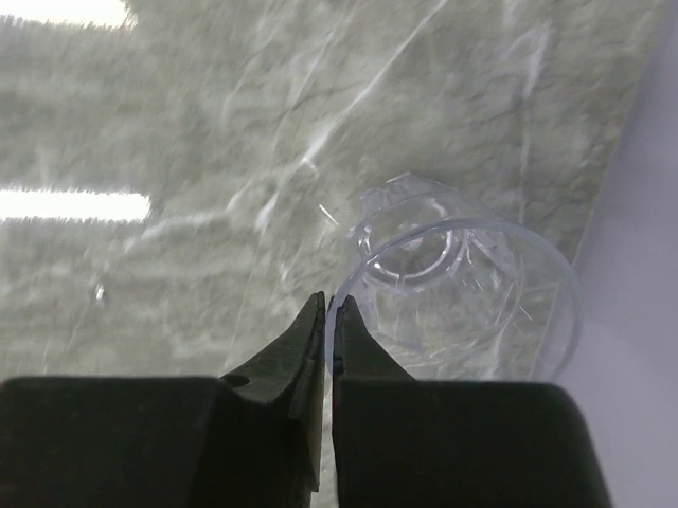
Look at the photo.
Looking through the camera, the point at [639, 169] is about 8.8 inches away.
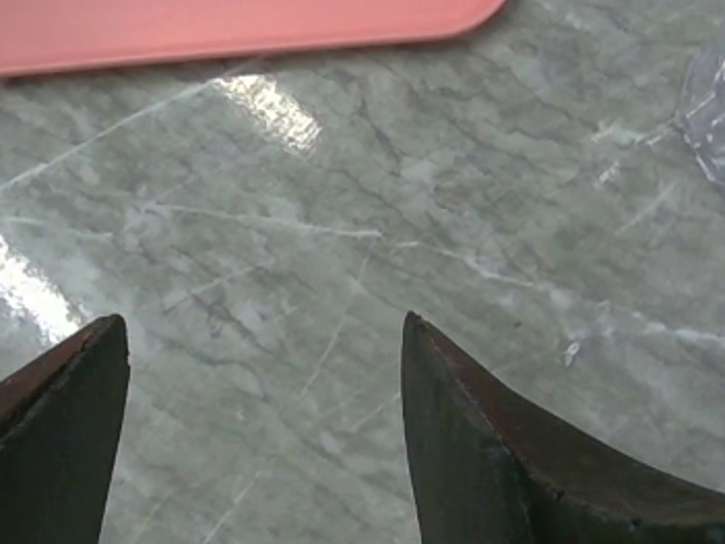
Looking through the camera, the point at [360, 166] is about 12.5 inches away.
